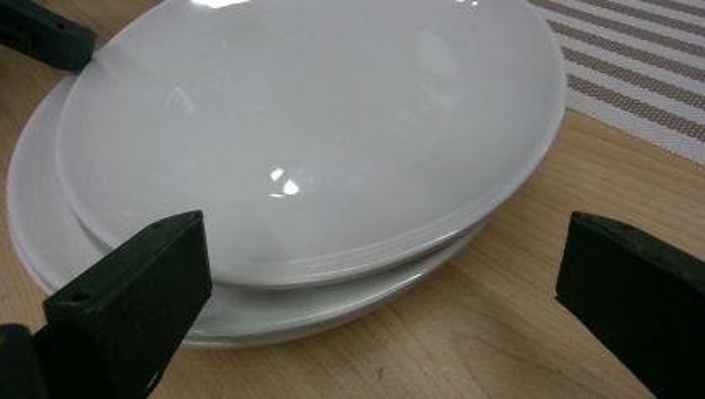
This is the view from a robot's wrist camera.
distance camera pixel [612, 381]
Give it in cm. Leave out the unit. 10.3
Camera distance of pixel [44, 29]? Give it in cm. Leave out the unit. 14.5
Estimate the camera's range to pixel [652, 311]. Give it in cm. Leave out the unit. 6.5
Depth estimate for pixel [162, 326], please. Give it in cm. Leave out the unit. 6.8
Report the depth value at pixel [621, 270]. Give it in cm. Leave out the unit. 7.0
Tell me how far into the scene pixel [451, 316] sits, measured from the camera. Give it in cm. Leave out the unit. 11.7
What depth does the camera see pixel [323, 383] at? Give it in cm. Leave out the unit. 10.7
